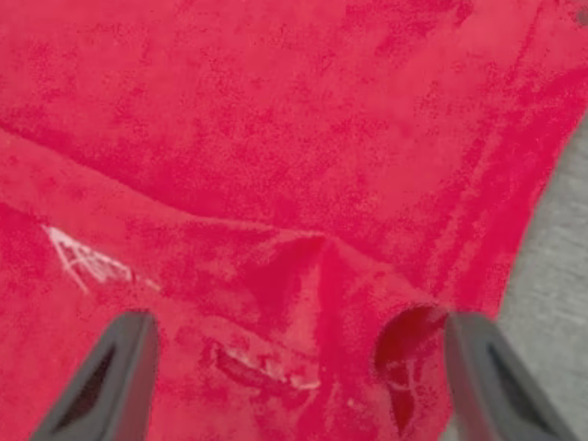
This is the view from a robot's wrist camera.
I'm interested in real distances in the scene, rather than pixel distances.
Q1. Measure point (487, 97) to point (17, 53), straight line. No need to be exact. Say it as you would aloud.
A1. One hundred six millimetres.

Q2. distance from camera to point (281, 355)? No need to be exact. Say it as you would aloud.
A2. One hundred forty millimetres.

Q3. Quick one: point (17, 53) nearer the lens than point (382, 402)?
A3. No.

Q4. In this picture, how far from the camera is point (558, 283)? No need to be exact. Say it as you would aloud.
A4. One hundred forty-eight millimetres.

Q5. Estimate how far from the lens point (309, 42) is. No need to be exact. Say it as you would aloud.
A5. One hundred seventy millimetres.

